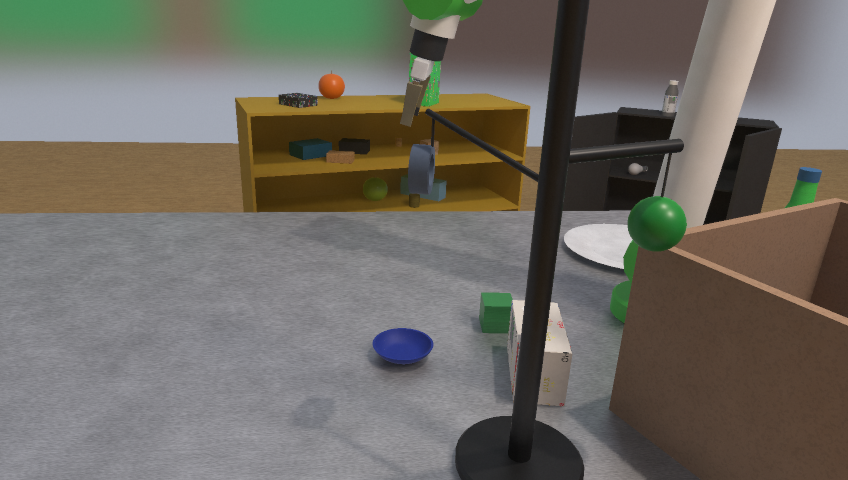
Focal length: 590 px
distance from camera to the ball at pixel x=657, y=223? 0.534 metres
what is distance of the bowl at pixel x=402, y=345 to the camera 0.815 metres
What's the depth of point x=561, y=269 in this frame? 1.091 metres
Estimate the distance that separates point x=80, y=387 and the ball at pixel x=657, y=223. 0.675 metres
